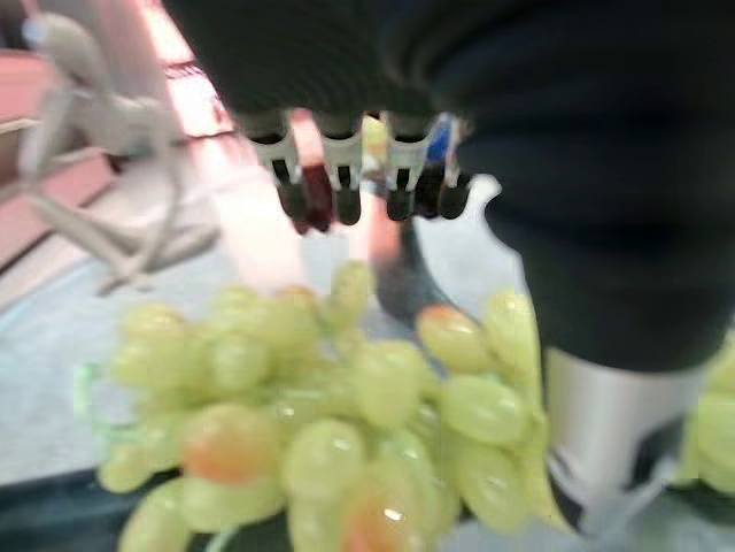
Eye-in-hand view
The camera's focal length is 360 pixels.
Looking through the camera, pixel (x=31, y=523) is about 15.6 centimeters away.
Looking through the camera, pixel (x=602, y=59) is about 3.9 centimeters away.
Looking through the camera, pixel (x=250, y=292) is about 14.5 centimeters away.
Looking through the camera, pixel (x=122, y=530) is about 14.8 centimeters away.
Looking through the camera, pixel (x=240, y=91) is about 8.1 centimeters away.
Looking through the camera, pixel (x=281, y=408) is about 11.9 centimeters away.
